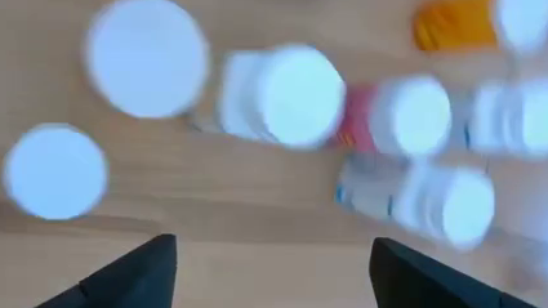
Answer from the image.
est. distance the surface at (437, 215) to the surface at (299, 183) (meters): 0.09
the surface at (397, 0) camera depth (meters): 0.29
the surface at (409, 116) camera distance (meters): 0.21
depth reading for the surface at (176, 205) (meters): 0.28
measured depth of the surface at (219, 240) (meters): 0.30
larger camera distance the surface at (437, 215) or the surface at (114, 48): surface at (437, 215)
